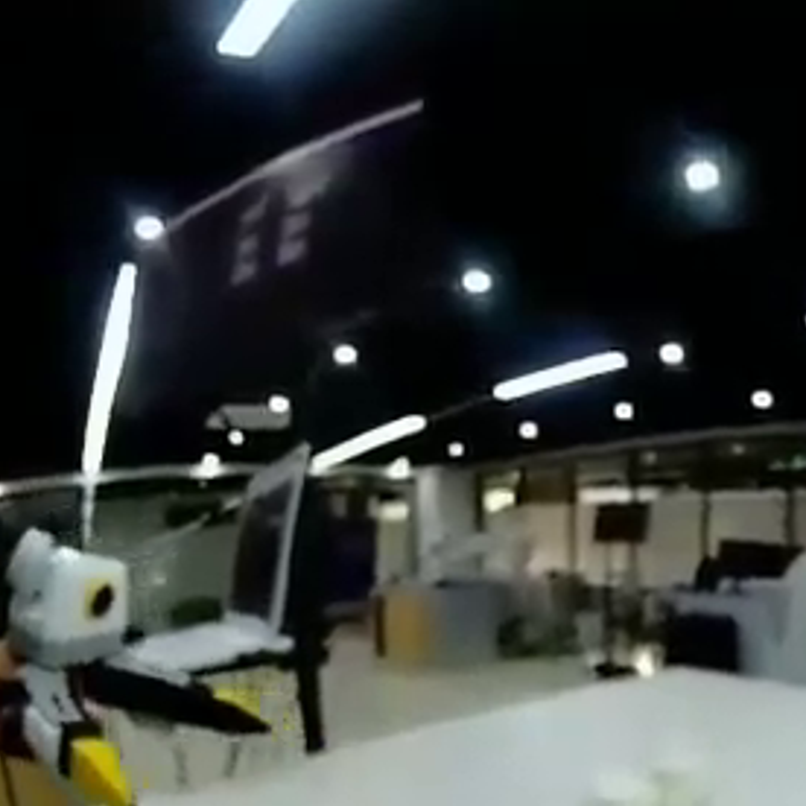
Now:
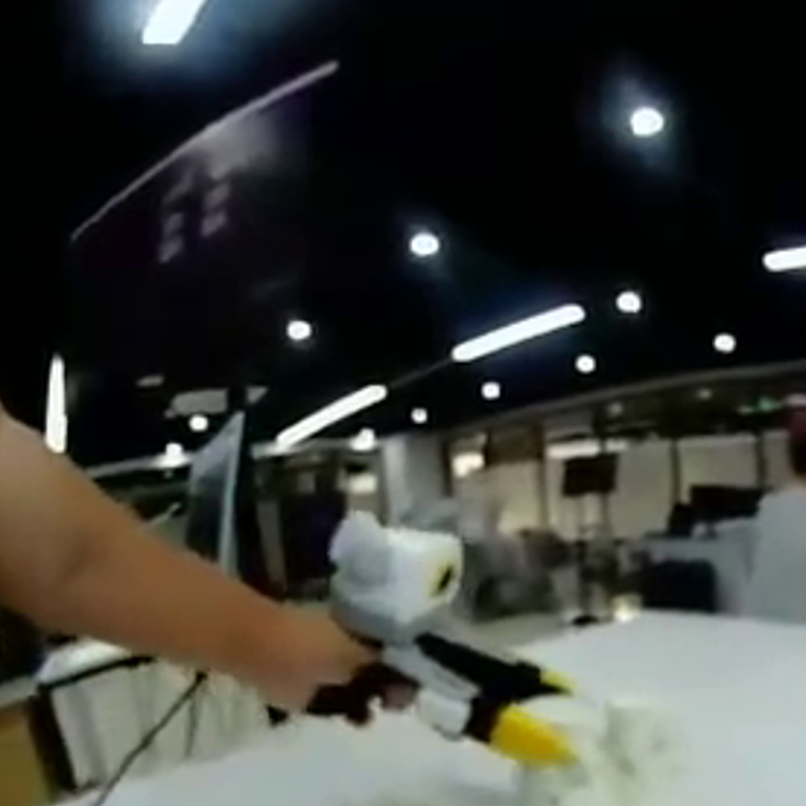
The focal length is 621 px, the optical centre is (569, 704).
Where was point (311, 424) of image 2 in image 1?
[348, 449]
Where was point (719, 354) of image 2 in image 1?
[756, 410]
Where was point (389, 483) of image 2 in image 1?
[421, 513]
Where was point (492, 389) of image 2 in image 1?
[529, 429]
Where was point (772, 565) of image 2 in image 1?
[802, 631]
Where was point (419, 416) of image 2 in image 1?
[455, 449]
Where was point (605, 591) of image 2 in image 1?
[628, 638]
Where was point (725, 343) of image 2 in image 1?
[762, 399]
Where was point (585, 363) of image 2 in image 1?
[623, 410]
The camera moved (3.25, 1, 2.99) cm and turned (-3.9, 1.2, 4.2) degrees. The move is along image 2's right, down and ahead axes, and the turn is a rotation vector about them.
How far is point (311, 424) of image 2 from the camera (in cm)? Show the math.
In image 1: (348, 449)
Lens distortion: too large to triangulate
Depth ≈ 515.1 cm
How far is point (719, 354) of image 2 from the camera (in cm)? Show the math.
In image 1: (756, 410)
Lens distortion: too large to triangulate
Depth ≈ 498.5 cm
